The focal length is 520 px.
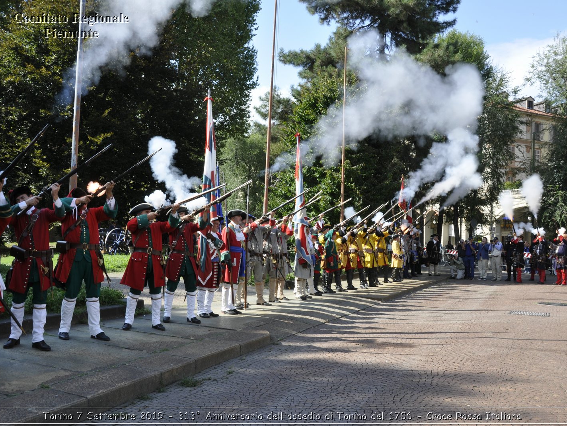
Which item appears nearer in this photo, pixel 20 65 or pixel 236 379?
pixel 236 379

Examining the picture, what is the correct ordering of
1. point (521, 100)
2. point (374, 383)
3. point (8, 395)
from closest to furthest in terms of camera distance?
1. point (8, 395)
2. point (374, 383)
3. point (521, 100)

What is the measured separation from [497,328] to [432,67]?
18.2 metres

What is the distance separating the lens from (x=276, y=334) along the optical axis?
8.95 meters

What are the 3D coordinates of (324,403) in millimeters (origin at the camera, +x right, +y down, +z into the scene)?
(409, 1882, 5133)

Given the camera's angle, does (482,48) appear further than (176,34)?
Yes

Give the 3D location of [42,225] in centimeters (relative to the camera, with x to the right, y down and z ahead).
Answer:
(-314, 16, 676)

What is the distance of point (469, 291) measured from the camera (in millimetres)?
17648

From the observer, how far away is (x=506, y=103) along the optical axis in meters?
34.4

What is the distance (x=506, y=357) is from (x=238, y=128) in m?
29.0

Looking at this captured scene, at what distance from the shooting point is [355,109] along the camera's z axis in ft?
78.1

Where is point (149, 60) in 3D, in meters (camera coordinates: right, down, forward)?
(-5.89, -6.71, 22.84)

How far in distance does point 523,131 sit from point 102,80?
28602 millimetres

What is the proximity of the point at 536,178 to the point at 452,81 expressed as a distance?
1288 centimetres

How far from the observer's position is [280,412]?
4.85m

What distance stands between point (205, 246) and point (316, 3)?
24195 millimetres

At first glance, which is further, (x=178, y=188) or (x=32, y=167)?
(x=32, y=167)

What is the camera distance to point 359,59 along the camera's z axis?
27.3m

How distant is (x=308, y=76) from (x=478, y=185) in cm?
1218

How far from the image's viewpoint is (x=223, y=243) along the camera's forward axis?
10.2 m

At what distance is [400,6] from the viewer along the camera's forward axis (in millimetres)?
26194

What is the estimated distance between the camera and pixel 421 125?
25586mm

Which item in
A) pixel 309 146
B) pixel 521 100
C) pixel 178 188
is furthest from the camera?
pixel 521 100
